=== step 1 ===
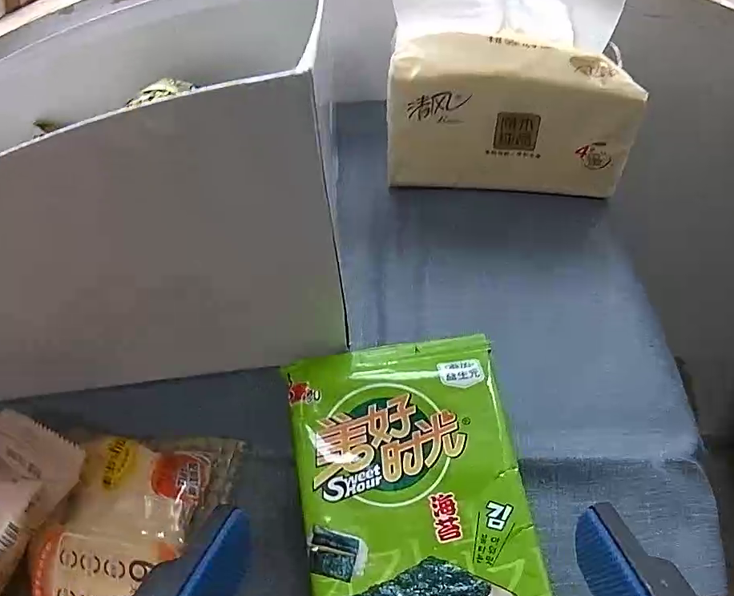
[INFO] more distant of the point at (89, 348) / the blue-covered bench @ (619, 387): The point at (89, 348).
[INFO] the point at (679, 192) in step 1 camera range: 42.2 centimeters.
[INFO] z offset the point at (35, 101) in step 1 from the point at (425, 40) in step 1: 5.0 centimeters.
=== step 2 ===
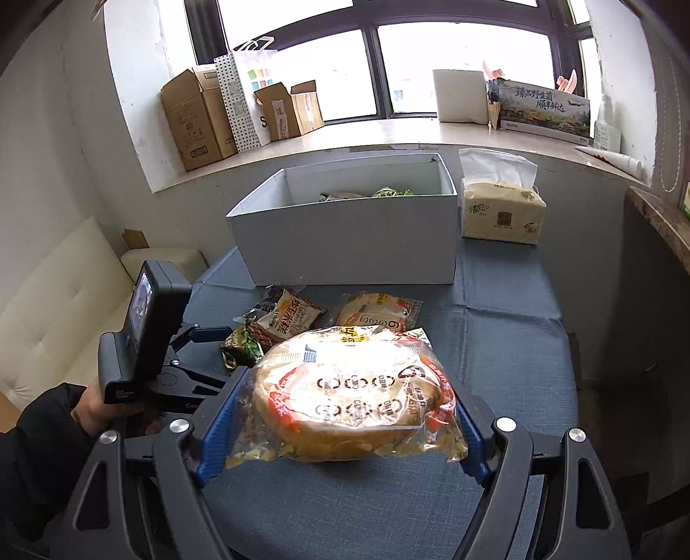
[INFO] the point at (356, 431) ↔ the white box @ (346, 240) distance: 25.9 centimeters.
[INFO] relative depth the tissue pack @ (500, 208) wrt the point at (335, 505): 19.5 centimeters.
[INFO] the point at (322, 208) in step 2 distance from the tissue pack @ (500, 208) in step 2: 26.4 centimeters.
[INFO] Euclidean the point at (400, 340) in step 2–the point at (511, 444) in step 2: 6.9 centimeters.
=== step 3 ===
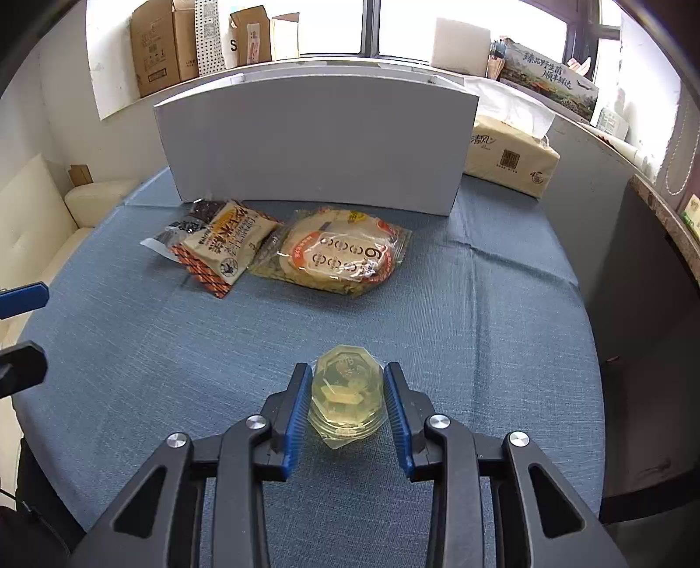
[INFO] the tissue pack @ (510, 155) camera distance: 25.2 centimeters.
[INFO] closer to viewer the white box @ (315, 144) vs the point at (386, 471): The point at (386, 471).
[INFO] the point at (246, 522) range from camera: 4.1 centimeters.
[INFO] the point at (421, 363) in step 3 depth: 14.6 centimeters.
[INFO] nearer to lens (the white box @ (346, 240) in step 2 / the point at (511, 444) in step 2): The point at (511, 444) in step 2.
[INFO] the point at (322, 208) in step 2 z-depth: 29.9 centimeters.
